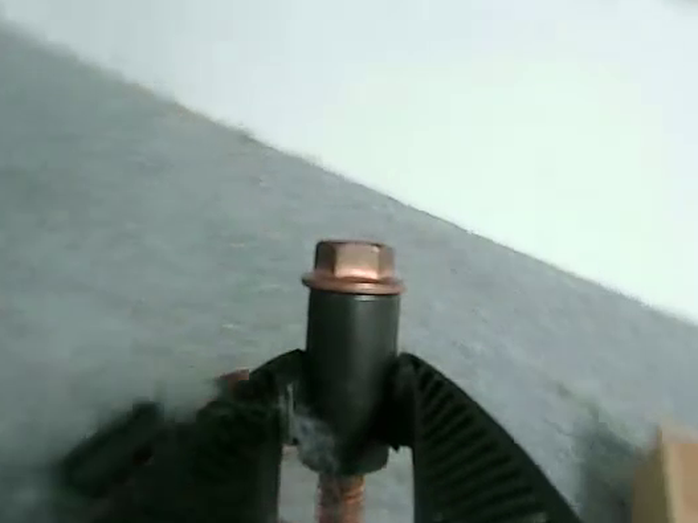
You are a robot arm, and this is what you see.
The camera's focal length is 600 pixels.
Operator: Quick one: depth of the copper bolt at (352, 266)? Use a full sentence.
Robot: From the lens, the copper bolt at (352, 266) is about 4.7 in away.
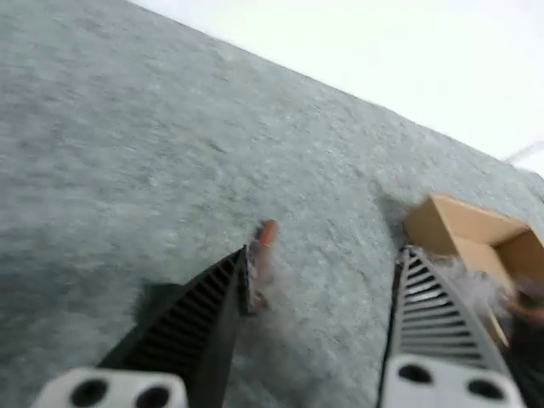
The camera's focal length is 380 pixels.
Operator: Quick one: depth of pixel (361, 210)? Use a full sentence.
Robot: From the lens, pixel (361, 210) is about 13.4 in away.
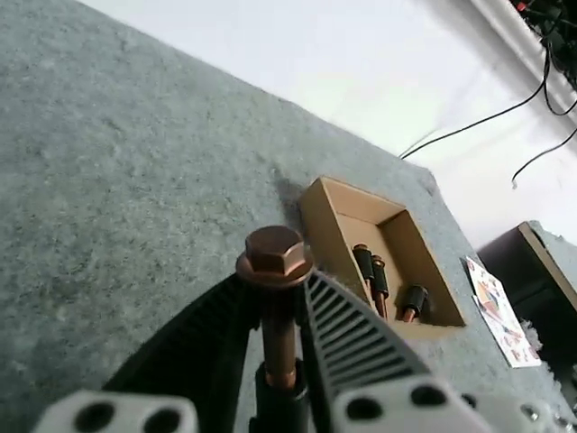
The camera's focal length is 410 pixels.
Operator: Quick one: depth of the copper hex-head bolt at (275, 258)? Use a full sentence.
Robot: From the lens, the copper hex-head bolt at (275, 258) is about 4.6 in away.
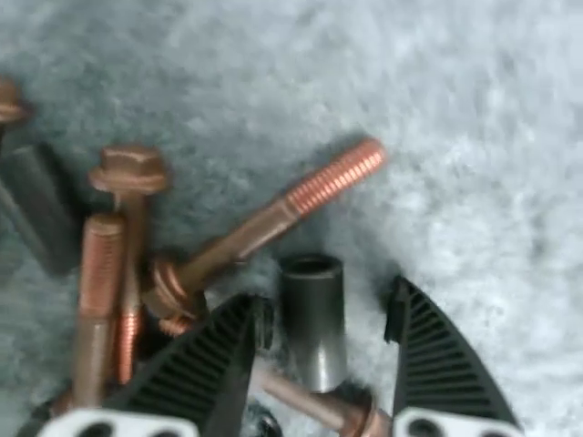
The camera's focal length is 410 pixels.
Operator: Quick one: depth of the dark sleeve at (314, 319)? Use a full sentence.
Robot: From the lens, the dark sleeve at (314, 319) is about 4.4 in away.
